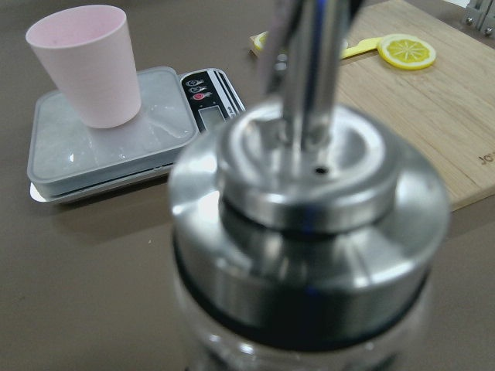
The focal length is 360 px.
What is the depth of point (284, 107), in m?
0.159
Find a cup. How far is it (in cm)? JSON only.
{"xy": [81, 45], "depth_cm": 25.5}
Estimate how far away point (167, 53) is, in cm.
49.4
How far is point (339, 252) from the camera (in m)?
0.157
